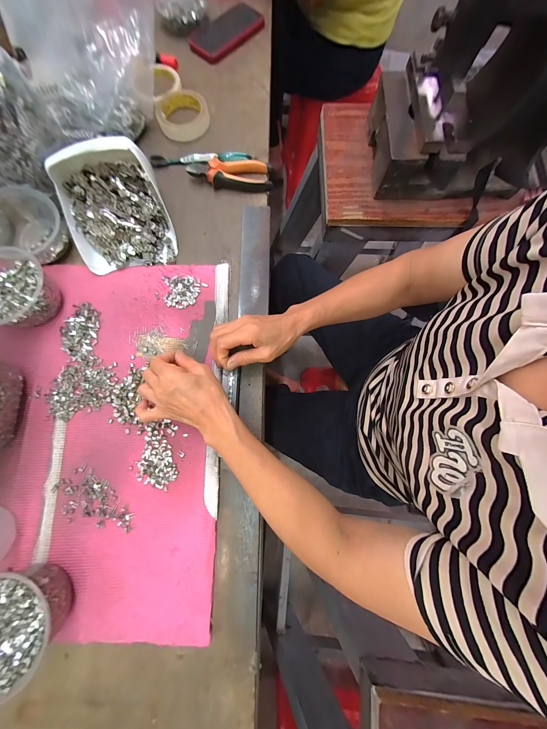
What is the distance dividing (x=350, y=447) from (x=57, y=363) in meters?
0.526

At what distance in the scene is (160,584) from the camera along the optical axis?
0.316 m

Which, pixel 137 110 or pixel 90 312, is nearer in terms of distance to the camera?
pixel 90 312

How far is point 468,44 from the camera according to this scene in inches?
13.58

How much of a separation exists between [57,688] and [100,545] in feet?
0.539

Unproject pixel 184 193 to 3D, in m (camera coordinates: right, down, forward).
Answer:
(-0.164, -0.314, 0.448)

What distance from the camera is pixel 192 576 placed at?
0.319 m

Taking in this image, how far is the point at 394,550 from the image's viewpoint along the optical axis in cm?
23.9

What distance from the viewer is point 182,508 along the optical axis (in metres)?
0.336

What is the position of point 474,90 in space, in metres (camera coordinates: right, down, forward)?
(0.336, -0.458, 0.408)

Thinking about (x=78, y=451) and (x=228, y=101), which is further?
(x=228, y=101)

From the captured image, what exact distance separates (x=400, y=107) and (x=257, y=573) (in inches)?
30.98

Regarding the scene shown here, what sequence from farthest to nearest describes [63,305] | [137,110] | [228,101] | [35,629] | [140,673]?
[228,101]
[137,110]
[63,305]
[140,673]
[35,629]

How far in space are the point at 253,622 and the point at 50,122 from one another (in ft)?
2.524

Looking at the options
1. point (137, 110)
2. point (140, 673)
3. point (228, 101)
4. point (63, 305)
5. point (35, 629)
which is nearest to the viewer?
point (35, 629)

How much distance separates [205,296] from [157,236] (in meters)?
0.135

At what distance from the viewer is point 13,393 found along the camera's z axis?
0.342 m

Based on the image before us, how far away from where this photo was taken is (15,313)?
34.5 centimetres

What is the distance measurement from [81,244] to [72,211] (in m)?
0.051

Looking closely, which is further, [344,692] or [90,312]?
[344,692]

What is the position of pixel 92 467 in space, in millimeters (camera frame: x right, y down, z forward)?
(-257, 147, 347)

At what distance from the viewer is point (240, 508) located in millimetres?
347

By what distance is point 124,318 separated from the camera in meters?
0.393
